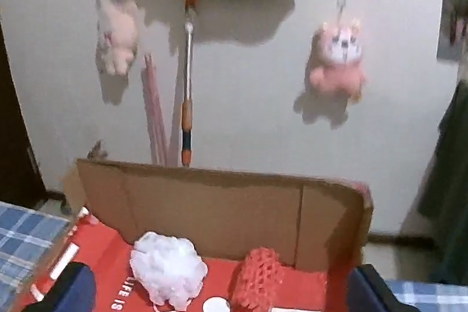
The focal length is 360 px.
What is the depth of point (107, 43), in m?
1.174
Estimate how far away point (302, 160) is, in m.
1.335
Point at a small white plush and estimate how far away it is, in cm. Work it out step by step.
Position in the image: (167, 266)
Edge pixels: (129, 261), (203, 280)
Size in the image = √((203 - 129)² + (280 - 261)²) = 76 px
Real size ≈ 8.6 cm
Distance = focal length × real size / size in the image = 360 × 8.6 / 76 = 40.7 cm
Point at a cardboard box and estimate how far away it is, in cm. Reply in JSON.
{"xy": [316, 223], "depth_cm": 39.9}
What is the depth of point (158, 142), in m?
1.442
